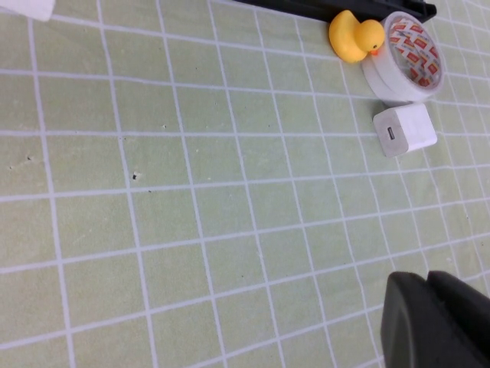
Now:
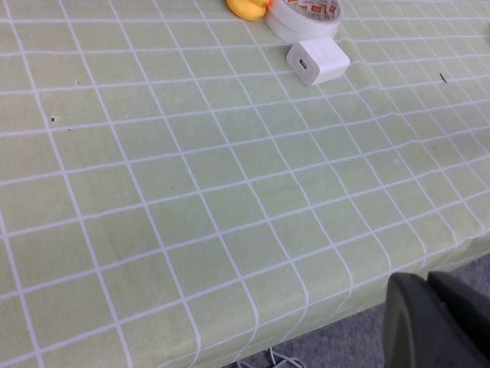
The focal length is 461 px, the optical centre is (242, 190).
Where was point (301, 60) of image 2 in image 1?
[389, 128]
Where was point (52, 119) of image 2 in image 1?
[133, 177]
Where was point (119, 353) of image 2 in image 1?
out of view
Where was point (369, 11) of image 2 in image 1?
[457, 63]
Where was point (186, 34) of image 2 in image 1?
[282, 71]
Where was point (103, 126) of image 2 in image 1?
[184, 190]
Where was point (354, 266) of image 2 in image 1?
out of view
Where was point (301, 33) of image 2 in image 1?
[396, 93]
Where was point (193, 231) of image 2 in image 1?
[254, 334]
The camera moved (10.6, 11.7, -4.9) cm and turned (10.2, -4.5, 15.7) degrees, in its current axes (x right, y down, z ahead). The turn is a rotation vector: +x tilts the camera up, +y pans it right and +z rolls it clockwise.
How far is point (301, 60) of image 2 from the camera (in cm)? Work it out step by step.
Same point in image 1: (389, 128)
Lens distortion: small
With the camera's turn undone = (389, 128) rotated by (-10.2, 4.5, -15.7) degrees = (415, 166)
Shift in x = 415 − 301 = 114 px
Pixels from centre = 415 − 242 = 173 px
Depth = (focal length × move right − pixels from centre × move ahead) / shift = (461 × 10.6 − 173 × (-4.9)) / 114 = (4886.6 − (-847.7)) / 114 = 5734.3 / 114 = 50.3 cm
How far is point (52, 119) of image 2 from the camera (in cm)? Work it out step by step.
Same point in image 1: (133, 177)
Lens distortion: small
With the camera's turn undone = (133, 177) rotated by (-10.2, 4.5, -15.7) degrees = (181, 283)
Shift in y = 283 − 119 = 164 px
Pixels from centre = 283 − 190 = 93 px
Depth = (focal length × move down − pixels from centre × move ahead) / shift = (461 × 11.7 − 93 × (-4.9)) / 164 = (5393.7 − (-455.7)) / 164 = 5849.4 / 164 = 35.7 cm
